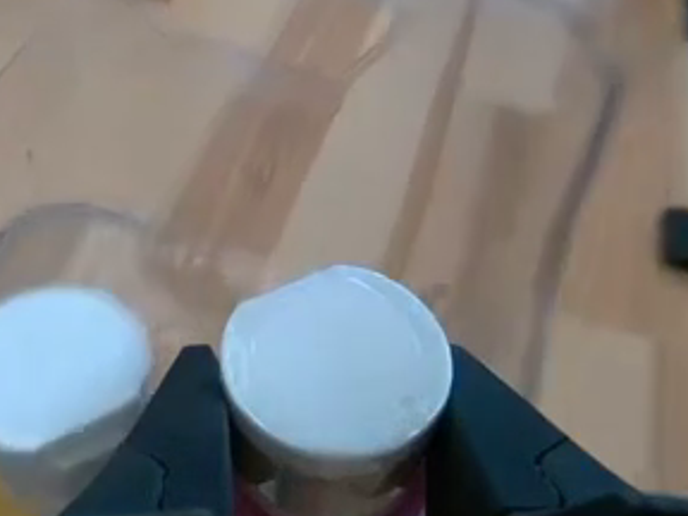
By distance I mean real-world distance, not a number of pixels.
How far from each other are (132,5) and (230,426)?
0.300 meters

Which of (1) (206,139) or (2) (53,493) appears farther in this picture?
(1) (206,139)

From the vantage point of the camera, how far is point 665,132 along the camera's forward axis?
1.098 ft

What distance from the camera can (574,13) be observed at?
38.8 cm

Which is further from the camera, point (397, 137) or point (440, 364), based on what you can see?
point (397, 137)

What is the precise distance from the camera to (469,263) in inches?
10.62

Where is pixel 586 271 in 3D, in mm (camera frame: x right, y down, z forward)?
(81, 4, 276)

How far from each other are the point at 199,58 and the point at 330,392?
0.264 metres

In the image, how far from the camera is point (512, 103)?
1.093 feet

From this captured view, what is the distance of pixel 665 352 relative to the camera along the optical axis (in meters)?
0.257

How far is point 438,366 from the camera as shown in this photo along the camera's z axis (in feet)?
0.302

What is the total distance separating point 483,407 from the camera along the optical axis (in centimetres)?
8.6

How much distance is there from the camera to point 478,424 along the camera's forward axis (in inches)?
3.22

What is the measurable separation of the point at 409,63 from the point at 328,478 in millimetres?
281

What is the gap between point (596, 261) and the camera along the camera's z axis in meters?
0.280

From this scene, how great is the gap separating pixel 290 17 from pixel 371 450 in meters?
0.301

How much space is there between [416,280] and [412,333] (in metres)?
0.167

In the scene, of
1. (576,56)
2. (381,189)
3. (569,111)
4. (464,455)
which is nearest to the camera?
(464,455)

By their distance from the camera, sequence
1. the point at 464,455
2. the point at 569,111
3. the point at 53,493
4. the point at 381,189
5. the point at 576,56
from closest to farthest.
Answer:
the point at 464,455 → the point at 53,493 → the point at 381,189 → the point at 569,111 → the point at 576,56

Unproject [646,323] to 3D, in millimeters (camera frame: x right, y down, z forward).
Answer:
(96, 21, 265)

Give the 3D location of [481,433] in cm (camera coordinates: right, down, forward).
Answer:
(1.3, 1.7, 7.9)

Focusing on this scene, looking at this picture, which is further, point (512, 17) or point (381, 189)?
point (512, 17)

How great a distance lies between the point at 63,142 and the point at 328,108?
4.16 inches
